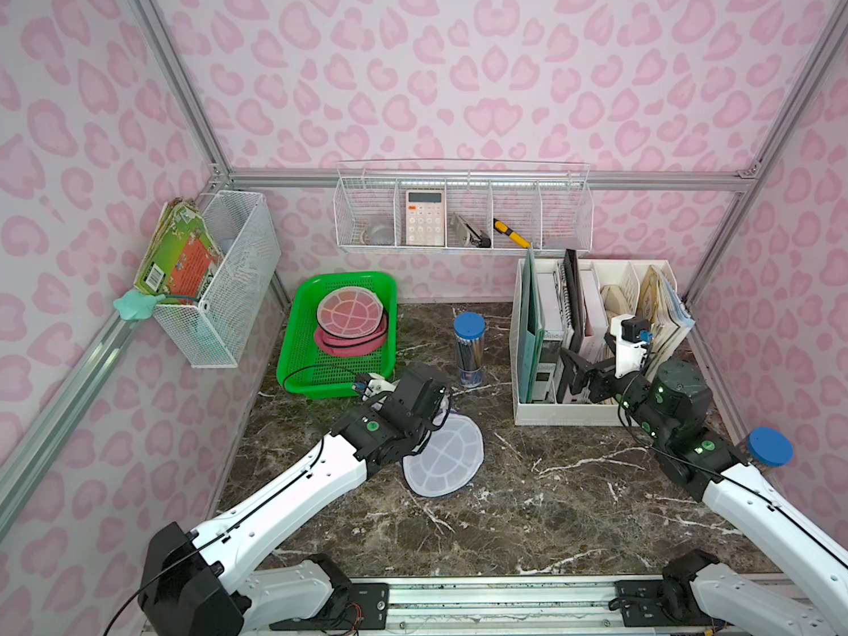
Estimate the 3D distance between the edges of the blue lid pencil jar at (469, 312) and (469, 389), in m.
0.21
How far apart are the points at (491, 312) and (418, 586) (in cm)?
70.1
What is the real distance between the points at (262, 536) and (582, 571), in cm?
60.1
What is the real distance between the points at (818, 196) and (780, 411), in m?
0.45
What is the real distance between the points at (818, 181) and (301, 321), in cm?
117.5
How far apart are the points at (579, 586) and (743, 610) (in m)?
0.29
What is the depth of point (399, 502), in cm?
87.0
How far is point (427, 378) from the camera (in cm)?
58.3
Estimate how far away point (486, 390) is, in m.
1.04
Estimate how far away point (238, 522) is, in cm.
43.3
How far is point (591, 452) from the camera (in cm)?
93.6
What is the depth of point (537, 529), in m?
0.84
